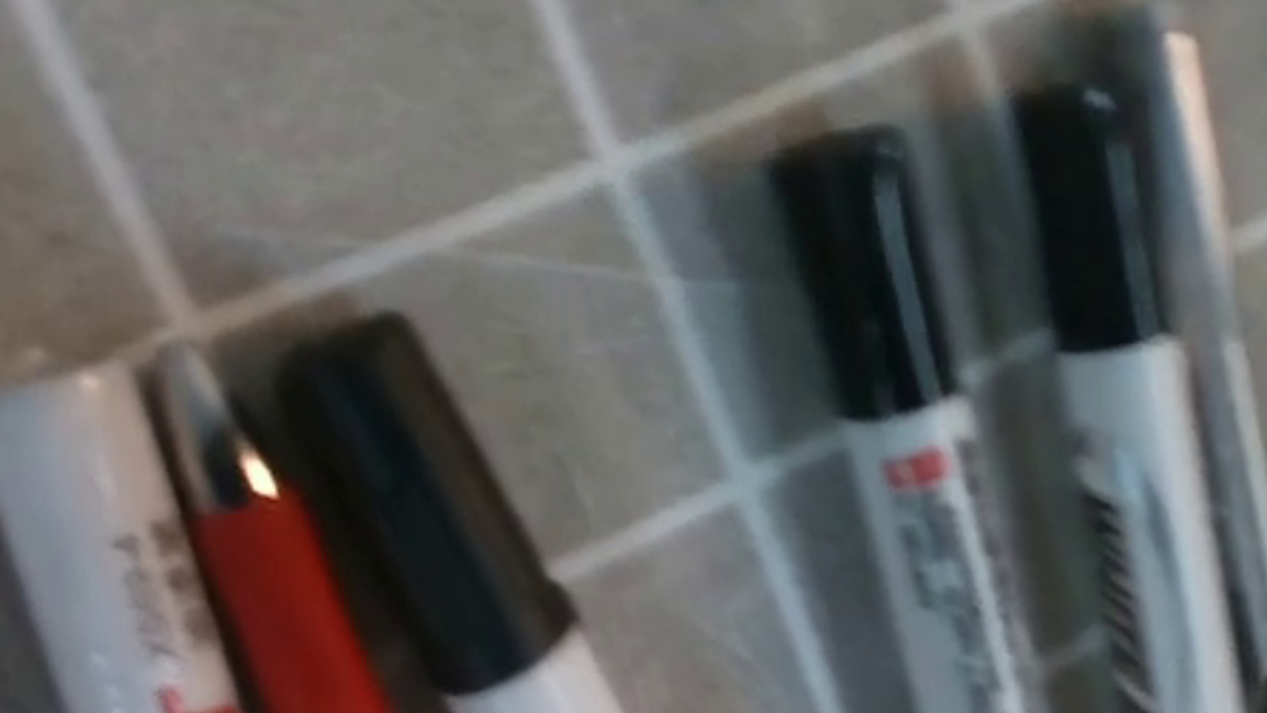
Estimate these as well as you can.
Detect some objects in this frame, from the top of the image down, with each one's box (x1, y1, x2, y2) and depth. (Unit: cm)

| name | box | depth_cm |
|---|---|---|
| white marker black cap | [1014, 85, 1168, 352] | 19.5 |
| white marker black cap | [773, 128, 957, 420] | 18.3 |
| white marker black cap | [281, 315, 574, 696] | 16.4 |

